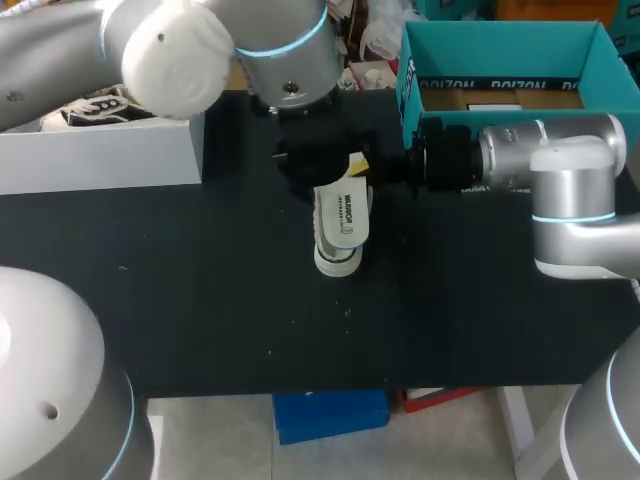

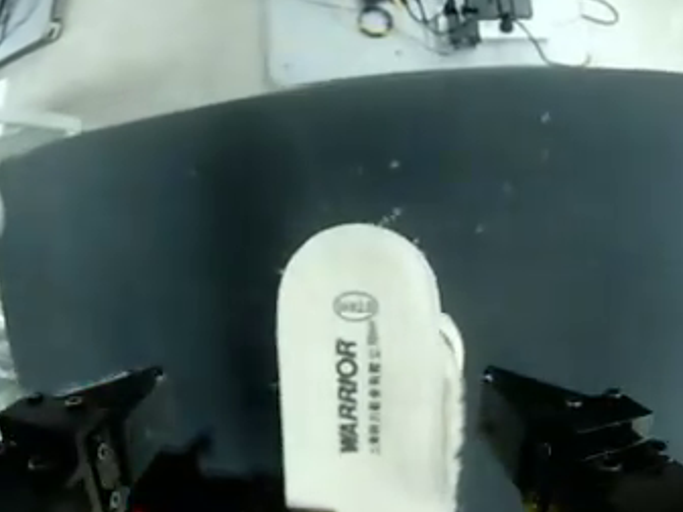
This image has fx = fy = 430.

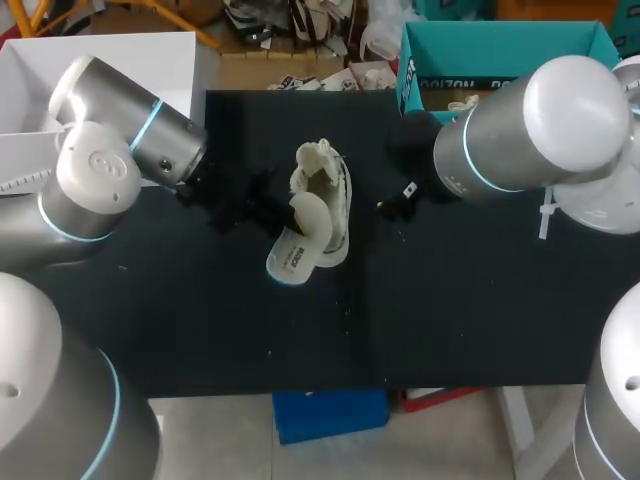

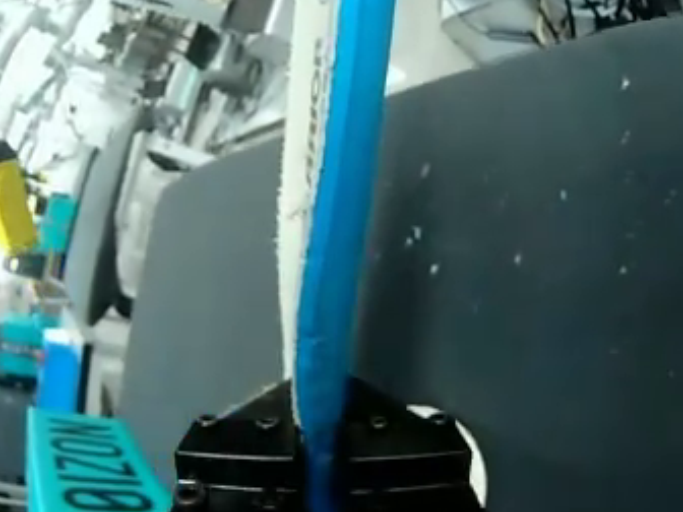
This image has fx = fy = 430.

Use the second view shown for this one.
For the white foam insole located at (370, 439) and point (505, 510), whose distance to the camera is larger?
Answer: point (505, 510)
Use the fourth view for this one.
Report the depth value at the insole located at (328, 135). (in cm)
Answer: 6.5 centimeters
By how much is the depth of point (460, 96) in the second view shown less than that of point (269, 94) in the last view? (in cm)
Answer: 167.8 centimeters
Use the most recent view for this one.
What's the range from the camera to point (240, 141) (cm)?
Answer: 221.4 centimeters
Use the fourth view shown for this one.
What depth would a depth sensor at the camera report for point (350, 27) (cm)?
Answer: 5.9 centimeters
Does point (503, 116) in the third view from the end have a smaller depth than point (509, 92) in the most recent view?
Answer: nope
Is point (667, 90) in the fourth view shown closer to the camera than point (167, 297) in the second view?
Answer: yep
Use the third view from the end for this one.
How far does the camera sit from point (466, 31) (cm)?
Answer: 83.9 centimeters
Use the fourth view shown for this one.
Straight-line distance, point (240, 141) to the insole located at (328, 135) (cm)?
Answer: 229.5 centimeters
